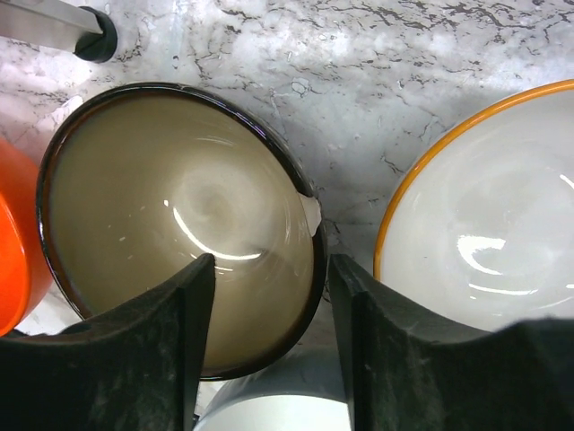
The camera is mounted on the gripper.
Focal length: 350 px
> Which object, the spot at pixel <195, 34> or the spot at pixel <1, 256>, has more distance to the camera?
The spot at pixel <1, 256>.
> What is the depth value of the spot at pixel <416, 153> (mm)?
153 millimetres.
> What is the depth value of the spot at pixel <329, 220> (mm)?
171 millimetres.
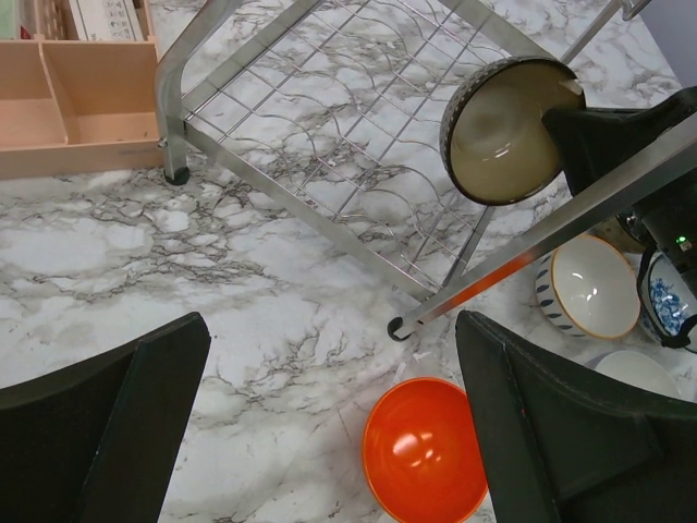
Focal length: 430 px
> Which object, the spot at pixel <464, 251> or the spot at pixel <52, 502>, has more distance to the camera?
The spot at pixel <464, 251>.
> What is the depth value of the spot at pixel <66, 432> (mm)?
75 millimetres.
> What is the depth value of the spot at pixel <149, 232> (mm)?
385 millimetres.
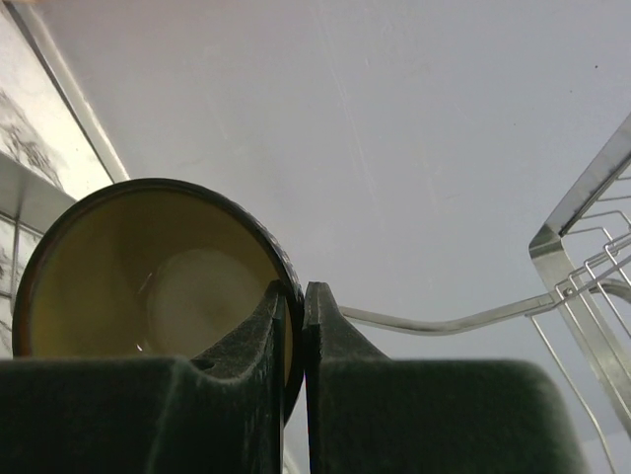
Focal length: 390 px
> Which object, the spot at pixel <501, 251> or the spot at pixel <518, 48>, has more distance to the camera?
The spot at pixel <501, 251>.
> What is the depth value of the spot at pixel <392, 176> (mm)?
430 millimetres.
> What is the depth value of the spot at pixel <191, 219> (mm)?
157 millimetres.
